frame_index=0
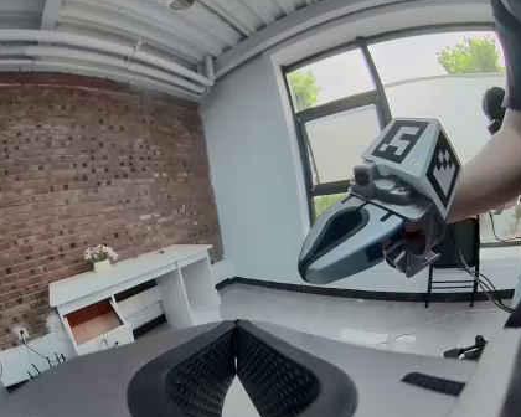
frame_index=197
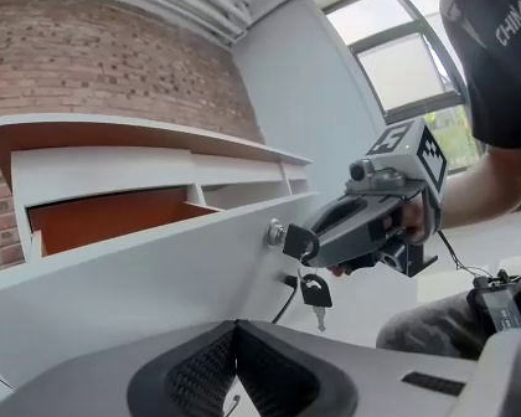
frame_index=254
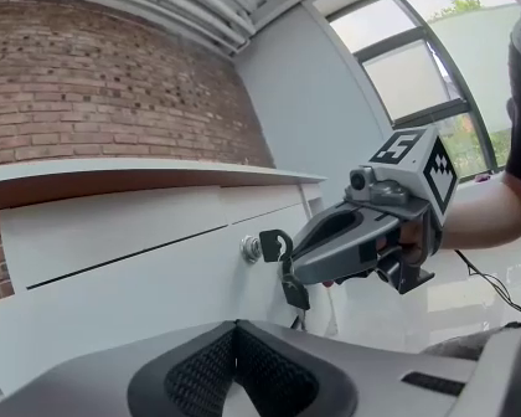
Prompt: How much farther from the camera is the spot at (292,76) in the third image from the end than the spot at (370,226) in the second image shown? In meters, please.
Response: 1.93 m.

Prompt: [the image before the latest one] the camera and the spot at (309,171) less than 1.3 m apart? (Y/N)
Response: N.

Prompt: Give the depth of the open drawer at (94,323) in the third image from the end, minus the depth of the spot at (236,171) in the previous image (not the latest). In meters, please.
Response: 0.19 m.

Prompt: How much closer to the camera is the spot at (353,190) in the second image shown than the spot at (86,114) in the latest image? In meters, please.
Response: 0.39 m.

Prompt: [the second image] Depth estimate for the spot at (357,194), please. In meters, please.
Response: Approx. 0.22 m.

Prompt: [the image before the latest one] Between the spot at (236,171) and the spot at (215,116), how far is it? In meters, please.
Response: Approx. 1.18 m.

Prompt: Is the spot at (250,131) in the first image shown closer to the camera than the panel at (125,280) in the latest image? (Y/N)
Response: N.

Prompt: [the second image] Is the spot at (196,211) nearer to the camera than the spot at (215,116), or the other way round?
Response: The spot at (196,211).

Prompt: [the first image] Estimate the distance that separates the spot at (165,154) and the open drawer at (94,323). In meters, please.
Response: Approx. 1.77 m.

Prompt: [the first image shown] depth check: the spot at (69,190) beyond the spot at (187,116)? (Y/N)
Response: N.

